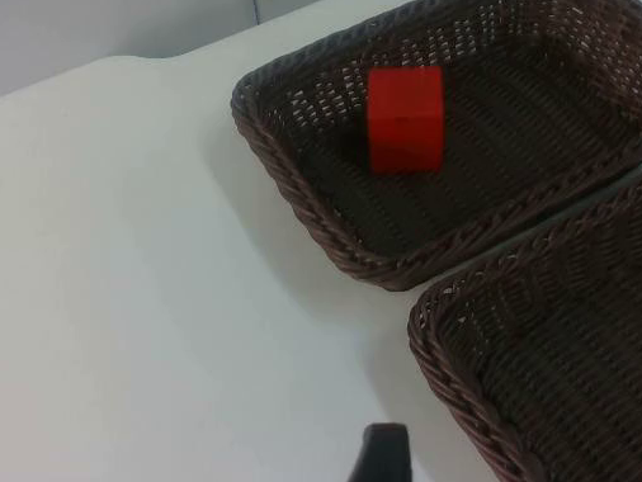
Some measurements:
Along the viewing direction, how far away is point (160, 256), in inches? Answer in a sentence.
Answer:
From the viewpoint of this photo, point (160, 256) is 20.9 inches away.
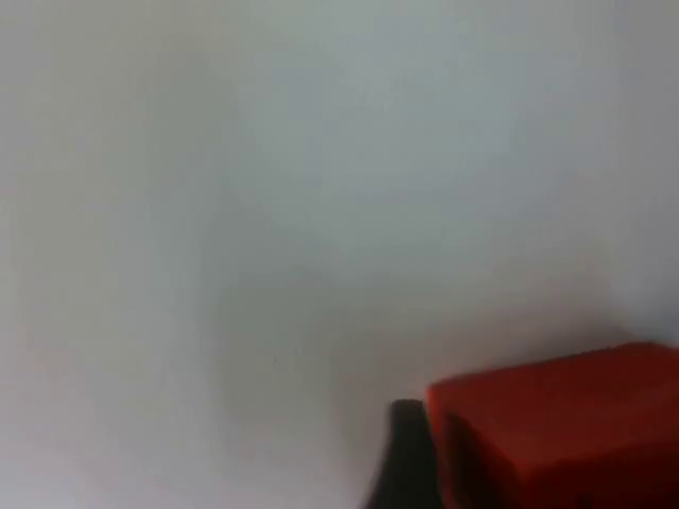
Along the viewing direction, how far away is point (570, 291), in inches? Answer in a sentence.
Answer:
From the viewpoint of this photo, point (570, 291) is 5.4 inches away.
